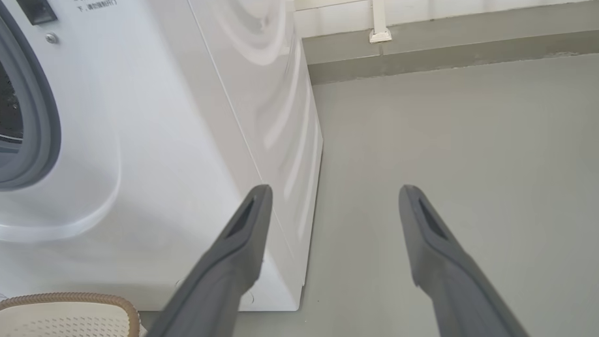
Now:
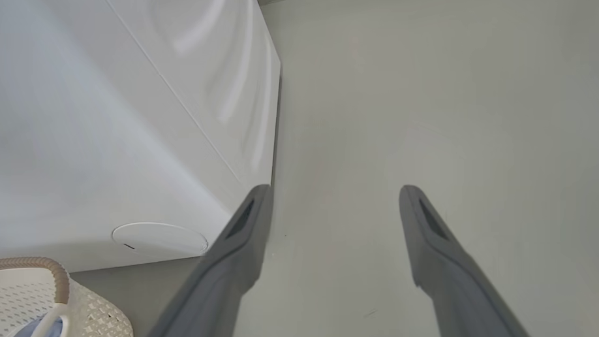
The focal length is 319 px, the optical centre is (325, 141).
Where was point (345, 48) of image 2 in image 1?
[381, 134]
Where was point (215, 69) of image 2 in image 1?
[284, 155]
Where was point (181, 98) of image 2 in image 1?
[264, 181]
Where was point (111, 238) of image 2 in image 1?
[173, 285]
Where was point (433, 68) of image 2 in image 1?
[459, 163]
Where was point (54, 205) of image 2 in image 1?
[142, 252]
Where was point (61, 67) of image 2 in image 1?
[203, 162]
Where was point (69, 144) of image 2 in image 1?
[181, 210]
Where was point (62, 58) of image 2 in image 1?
[206, 157]
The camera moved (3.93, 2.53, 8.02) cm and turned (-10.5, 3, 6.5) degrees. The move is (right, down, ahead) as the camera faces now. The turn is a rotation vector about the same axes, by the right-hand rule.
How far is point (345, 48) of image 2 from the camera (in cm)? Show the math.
Match in image 1: (381, 134)
Lens distortion: small
Corrected for the turn = (381, 134) rotated by (10.5, -3, -6.5) degrees = (360, 69)
Disparity in y = 69 - 48 = 21 px
Pixels from centre = 69 - 141 = -72 px
Depth = (focal length * move down - pixels from centre * move ahead) / disparity = (319 * 2.53 - (-72) * 8.02) / 21 = (807.07 - (-577.44)) / 21 = 1384.51 / 21 = 65.9 cm
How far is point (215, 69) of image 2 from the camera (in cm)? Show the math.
Match in image 1: (284, 155)
Lens distortion: small
Corrected for the turn = (284, 155) rotated by (10.5, -3, -6.5) degrees = (265, 102)
Disparity in x = 265 - 215 = 50 px
Pixels from centre = 265 - 325 = -60 px
Depth = (focal length * move right - pixels from centre * move ahead) / disparity = (319 * 3.93 - (-60) * 8.02) / 50 = (1253.67 - (-481.2)) / 50 = 1734.87 / 50 = 34.7 cm
